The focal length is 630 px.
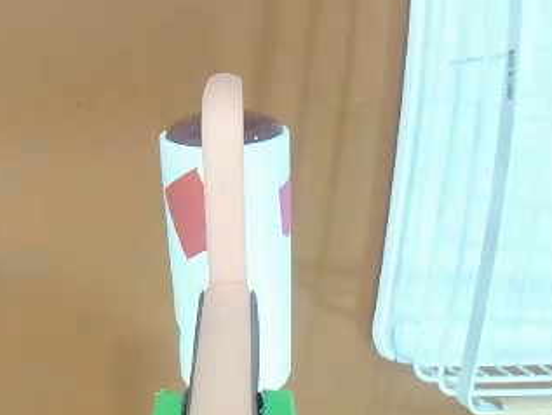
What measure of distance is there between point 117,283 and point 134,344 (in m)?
0.05

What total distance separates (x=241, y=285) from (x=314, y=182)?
1.014 feet

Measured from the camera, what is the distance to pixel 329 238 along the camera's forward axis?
47.8 cm

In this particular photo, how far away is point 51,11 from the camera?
1.307 feet

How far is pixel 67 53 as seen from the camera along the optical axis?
0.41 meters

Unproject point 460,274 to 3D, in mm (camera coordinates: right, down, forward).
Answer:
(155, 54, 514)

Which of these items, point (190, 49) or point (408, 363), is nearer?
point (190, 49)

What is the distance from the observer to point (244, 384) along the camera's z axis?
0.13 metres

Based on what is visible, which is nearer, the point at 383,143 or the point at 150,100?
the point at 150,100

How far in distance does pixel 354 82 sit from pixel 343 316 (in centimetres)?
17.9

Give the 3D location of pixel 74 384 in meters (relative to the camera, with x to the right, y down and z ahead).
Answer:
(-0.147, 0.129, 0.434)

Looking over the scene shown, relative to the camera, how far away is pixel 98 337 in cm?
43.5

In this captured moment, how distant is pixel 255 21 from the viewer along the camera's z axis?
44.0 cm

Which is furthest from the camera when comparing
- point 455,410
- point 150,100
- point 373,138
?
point 455,410

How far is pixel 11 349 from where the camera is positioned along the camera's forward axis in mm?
417

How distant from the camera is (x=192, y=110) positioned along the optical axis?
435 mm

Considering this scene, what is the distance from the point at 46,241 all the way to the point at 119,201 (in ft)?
0.19

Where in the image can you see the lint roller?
[223, 243]

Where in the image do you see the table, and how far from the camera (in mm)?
(7, 96), 397 mm
